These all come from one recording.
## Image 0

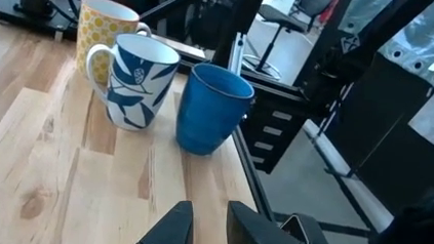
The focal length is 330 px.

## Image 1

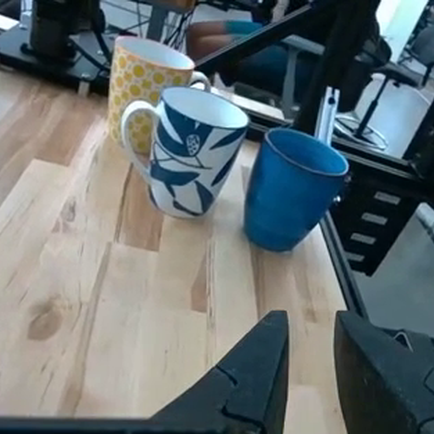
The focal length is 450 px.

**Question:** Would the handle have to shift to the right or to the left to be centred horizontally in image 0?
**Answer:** Right

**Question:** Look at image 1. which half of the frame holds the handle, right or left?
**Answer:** Left

